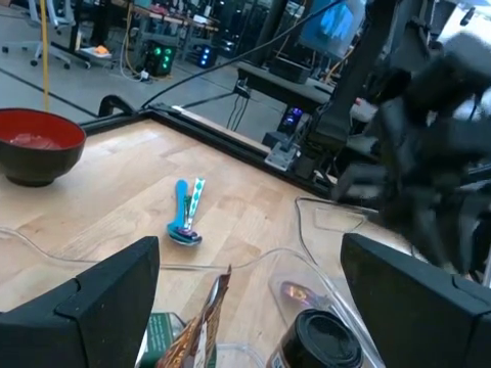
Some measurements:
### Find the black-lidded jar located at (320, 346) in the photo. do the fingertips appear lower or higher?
In the photo, the fingertips appear higher than the black-lidded jar located at (320, 346).

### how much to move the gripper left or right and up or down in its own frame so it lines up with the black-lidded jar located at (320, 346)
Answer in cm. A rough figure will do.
It's 5 centimetres to the right and 10 centimetres down.

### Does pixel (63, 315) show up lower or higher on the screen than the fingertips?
In the picture, pixel (63, 315) appears lower than the fingertips.

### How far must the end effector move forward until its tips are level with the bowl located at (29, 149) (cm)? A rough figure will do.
24 centimetres or so.

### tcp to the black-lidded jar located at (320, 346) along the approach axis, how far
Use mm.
The black-lidded jar located at (320, 346): 54 millimetres.

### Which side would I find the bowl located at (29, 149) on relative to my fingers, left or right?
Left, that's it.

